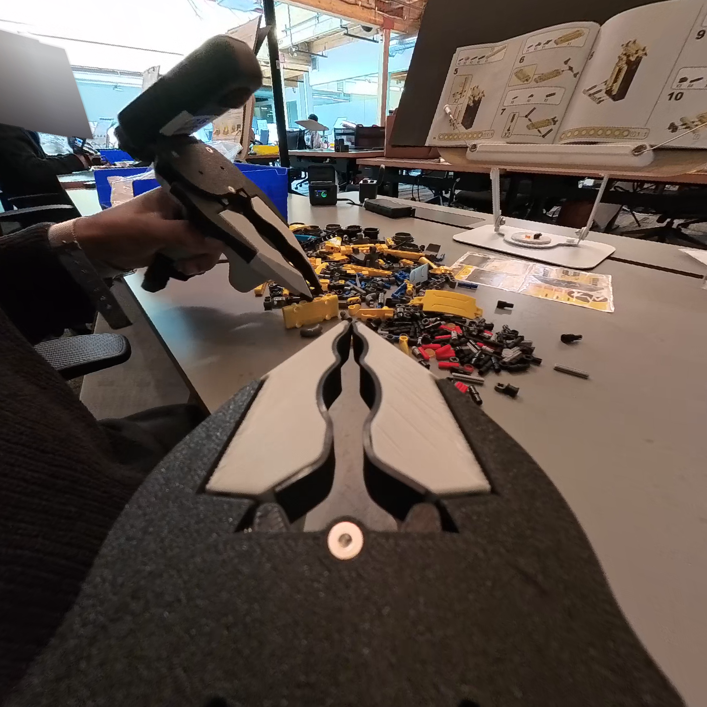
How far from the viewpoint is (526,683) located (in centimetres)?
3.8

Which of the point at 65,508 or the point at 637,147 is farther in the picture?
the point at 637,147

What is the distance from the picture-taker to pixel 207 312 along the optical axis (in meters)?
0.320

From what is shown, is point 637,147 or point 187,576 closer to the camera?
point 187,576

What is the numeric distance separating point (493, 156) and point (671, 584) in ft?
1.588

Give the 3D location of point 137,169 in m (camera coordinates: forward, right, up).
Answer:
(0.576, -0.419, 0.358)

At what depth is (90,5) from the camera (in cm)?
385.7

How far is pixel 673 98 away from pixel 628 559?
0.459 meters

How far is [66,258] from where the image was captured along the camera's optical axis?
0.268m

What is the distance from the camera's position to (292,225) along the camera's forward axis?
54.1 centimetres

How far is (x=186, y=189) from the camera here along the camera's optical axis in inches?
8.79

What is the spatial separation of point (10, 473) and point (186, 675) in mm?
171

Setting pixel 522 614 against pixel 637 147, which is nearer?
pixel 522 614

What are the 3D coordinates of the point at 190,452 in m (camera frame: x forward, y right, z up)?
(0.072, -0.040, -0.024)

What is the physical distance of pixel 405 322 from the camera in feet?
0.957

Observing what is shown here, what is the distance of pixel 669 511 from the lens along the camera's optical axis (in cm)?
14.9

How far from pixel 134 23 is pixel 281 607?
22.492 ft
